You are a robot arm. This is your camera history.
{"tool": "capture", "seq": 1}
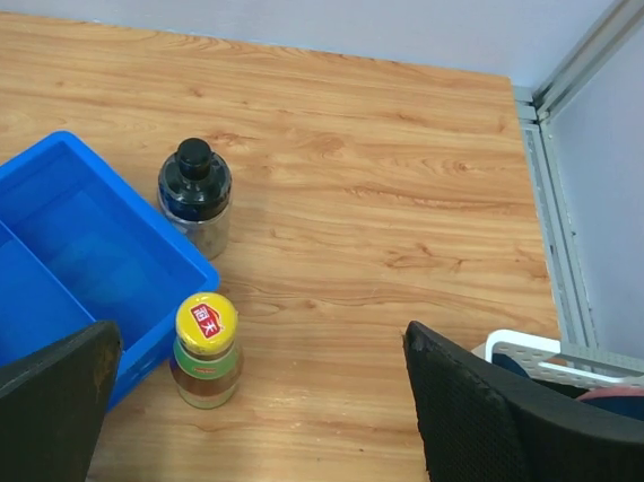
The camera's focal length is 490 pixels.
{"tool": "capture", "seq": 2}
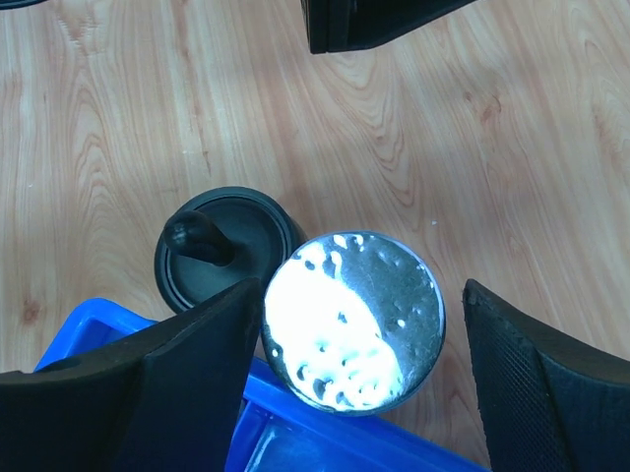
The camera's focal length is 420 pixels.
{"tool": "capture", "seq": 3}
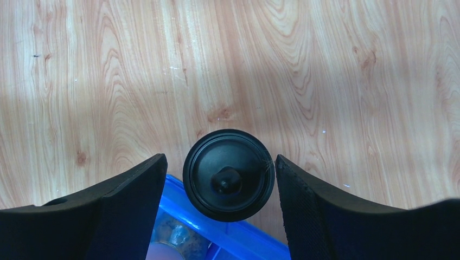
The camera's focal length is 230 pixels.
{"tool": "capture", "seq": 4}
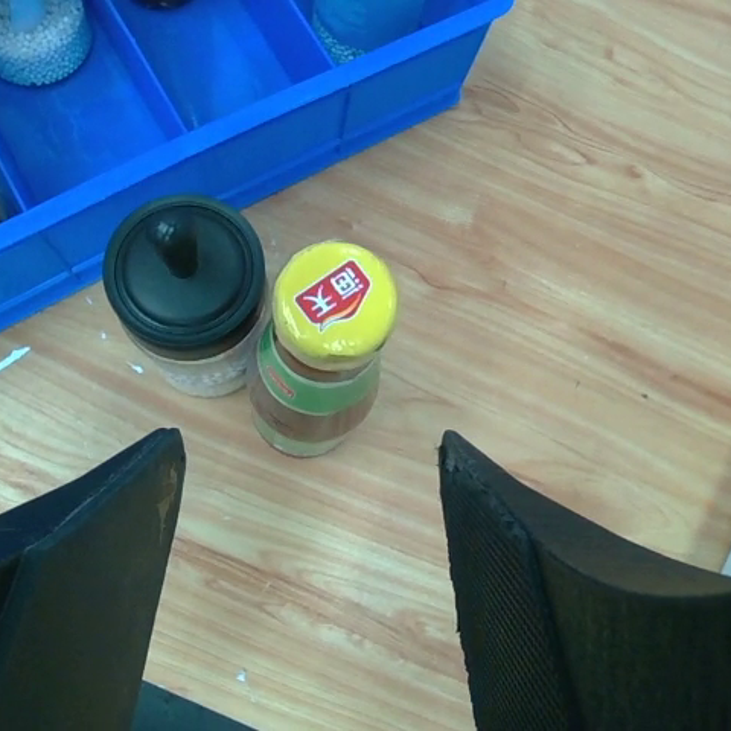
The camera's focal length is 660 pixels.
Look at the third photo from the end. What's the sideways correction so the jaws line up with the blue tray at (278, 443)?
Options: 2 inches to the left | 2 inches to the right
2 inches to the left

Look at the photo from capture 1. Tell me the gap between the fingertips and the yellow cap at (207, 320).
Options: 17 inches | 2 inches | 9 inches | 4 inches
4 inches

